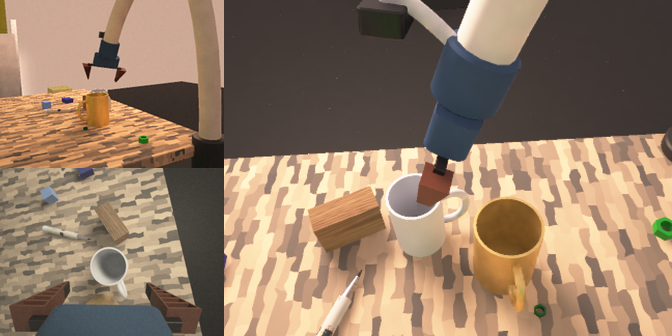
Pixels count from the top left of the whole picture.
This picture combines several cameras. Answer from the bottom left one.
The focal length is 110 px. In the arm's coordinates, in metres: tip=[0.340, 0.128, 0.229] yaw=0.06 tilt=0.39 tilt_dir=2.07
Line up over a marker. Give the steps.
Marker: at (64, 233)
Spot straight below the gripper: (118, 275)
Offset right in the picture: about -0.147 m
Offset up in the picture: about 0.108 m
Picture right, in the arm's axes = (cos(yaw), sin(yaw)) = (cos(0.06), sin(0.06)) = (0.998, 0.060)
Picture up, in the arm's axes = (-sin(yaw), cos(yaw)) = (-0.060, 0.998)
Move = offset right * picture right + offset up * picture up = -0.147 * (0.998, 0.060) + 0.108 * (-0.060, 0.998) = (-0.153, 0.099) m
Target = tip + move = (0.340, 0.128) + (-0.153, 0.099) = (0.187, 0.227) m
Length of the move = sqrt((-0.153)^2 + 0.099^2) = 0.182 m
Lined up before moving (within 0.02 m)? 0.182 >= 0.02, so no
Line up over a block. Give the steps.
Block: at (112, 223)
Spot straight below the gripper: (118, 275)
Offset right in the picture: about -0.009 m
Offset up in the picture: about 0.118 m
Picture right, in the arm's axes = (cos(yaw), sin(yaw)) = (cos(0.06), sin(0.06)) = (0.998, 0.060)
Picture up, in the arm's axes = (-sin(yaw), cos(yaw)) = (-0.060, 0.998)
Move = offset right * picture right + offset up * picture up = -0.009 * (0.998, 0.060) + 0.118 * (-0.060, 0.998) = (-0.016, 0.117) m
Target = tip + move = (0.340, 0.128) + (-0.016, 0.117) = (0.324, 0.245) m
Length of the move = sqrt((-0.016)^2 + 0.117^2) = 0.118 m
Lined up before moving (within 0.02 m)? 0.118 >= 0.02, so no
